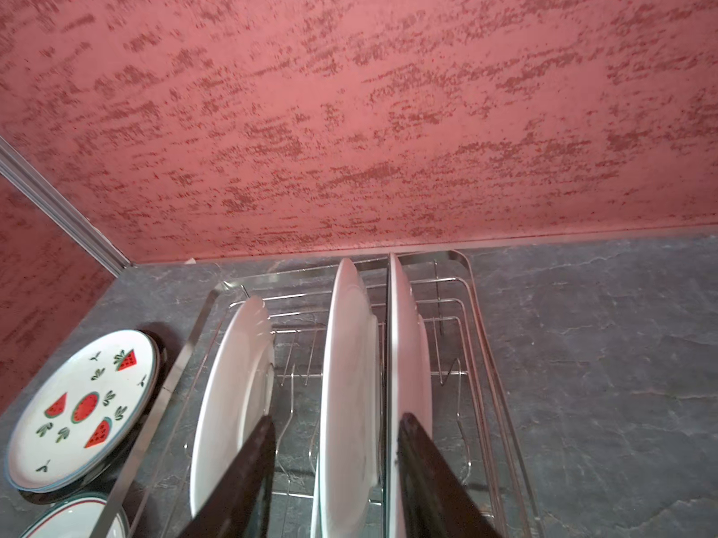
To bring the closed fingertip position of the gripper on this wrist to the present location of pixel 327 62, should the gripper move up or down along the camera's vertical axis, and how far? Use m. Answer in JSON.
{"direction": "up", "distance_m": 0.265}

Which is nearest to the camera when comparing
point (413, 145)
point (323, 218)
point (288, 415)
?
point (288, 415)

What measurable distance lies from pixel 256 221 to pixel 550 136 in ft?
1.46

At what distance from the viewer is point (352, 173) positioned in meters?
0.43

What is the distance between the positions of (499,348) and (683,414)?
141 mm

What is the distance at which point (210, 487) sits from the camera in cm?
20.0

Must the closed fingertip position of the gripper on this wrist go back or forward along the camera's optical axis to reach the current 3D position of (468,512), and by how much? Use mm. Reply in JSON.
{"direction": "back", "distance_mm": 34}

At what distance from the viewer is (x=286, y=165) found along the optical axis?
43.6 cm

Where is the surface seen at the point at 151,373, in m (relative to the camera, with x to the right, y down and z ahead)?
(-0.294, 0.138, 0.404)

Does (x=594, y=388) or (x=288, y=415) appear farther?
(x=288, y=415)

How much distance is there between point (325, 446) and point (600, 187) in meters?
0.44

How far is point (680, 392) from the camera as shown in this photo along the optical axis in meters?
0.30

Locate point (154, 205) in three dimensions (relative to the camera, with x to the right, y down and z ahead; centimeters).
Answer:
(-39.9, -11.6, 54.8)

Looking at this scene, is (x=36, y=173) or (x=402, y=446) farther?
(x=36, y=173)

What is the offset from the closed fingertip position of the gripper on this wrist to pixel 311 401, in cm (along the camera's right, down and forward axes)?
(-5.0, 10.1, 27.0)

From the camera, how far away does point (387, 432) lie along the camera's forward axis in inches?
5.98

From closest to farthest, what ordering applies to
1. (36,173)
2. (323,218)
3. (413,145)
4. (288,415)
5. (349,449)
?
(349,449)
(288,415)
(413,145)
(323,218)
(36,173)

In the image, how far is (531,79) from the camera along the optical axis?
1.061ft

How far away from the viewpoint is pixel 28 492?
1.122 feet

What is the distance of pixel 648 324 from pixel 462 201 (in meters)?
0.23

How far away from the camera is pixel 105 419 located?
384 millimetres

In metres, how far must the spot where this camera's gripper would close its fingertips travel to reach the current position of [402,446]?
0.02

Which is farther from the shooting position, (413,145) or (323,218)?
(323,218)

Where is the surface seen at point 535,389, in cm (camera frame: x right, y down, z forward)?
(17.3, 11.2, 32.2)

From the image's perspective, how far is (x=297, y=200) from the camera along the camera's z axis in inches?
19.05

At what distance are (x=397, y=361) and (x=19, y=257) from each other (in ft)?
2.59

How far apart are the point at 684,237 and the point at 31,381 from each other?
3.342ft
